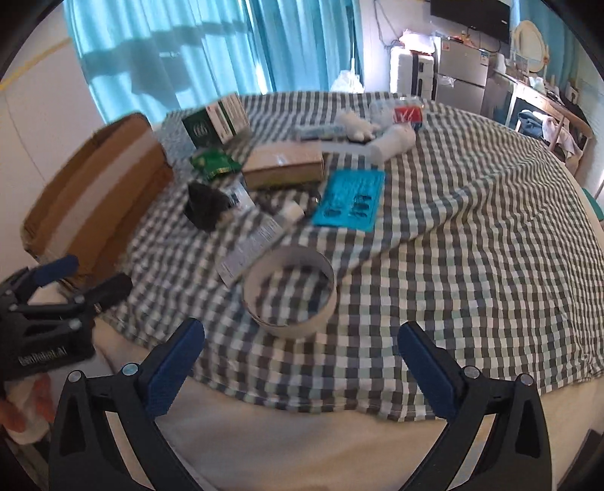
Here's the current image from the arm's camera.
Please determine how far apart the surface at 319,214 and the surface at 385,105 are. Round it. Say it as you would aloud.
nine inches

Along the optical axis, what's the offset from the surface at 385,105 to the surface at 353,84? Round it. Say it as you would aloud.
thirty-six inches

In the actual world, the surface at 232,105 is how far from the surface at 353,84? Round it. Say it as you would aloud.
fifty-two inches

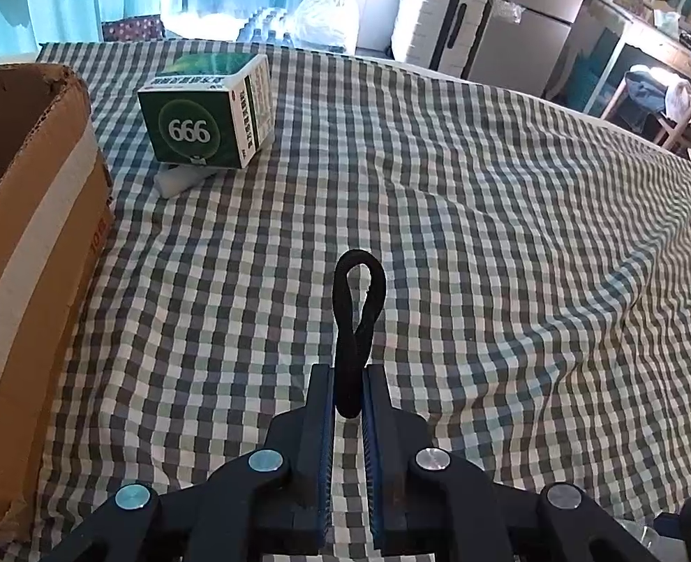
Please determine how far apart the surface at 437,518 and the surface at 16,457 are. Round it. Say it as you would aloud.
nine inches

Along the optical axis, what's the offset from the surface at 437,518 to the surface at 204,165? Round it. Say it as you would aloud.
eleven inches

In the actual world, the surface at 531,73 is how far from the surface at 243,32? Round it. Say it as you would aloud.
forty-nine inches

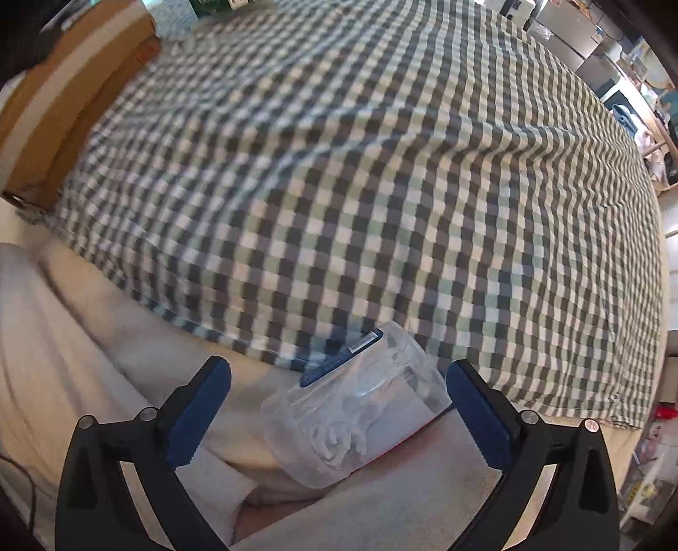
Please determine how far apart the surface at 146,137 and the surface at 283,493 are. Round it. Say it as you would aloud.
fifteen inches

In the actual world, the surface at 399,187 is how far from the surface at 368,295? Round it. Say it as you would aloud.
four inches

